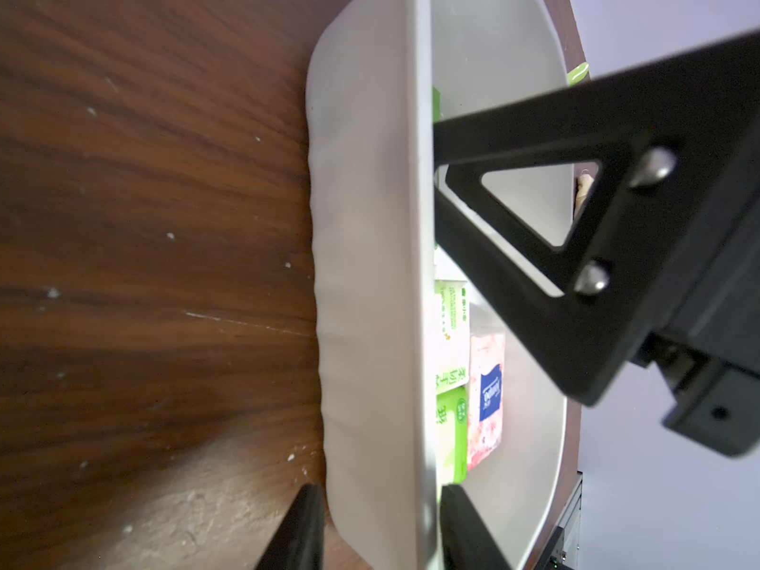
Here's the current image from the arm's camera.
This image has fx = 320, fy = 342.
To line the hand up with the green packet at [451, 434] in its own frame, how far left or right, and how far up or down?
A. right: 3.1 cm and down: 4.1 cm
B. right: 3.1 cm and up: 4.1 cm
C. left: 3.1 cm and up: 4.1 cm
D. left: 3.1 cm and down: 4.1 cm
A.
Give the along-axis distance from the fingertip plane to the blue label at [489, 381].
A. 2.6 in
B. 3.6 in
B.
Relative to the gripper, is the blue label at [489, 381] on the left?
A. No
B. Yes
A.
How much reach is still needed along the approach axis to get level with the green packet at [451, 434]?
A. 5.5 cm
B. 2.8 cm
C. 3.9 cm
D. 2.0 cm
A.
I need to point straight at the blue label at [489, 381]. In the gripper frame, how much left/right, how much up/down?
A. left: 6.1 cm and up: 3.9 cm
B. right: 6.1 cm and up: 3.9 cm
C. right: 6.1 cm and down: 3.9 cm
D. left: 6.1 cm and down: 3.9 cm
C.
